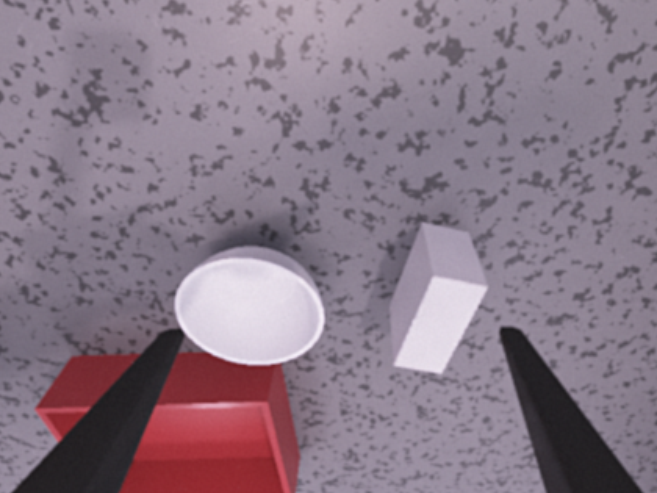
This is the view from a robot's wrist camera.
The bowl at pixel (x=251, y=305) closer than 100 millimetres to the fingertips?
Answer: no
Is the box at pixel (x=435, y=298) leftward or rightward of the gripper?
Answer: right
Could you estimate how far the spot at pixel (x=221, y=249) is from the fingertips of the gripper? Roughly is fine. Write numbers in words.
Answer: two hundred thirty-seven millimetres
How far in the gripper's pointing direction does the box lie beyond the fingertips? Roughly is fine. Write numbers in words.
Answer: one hundred twenty-one millimetres
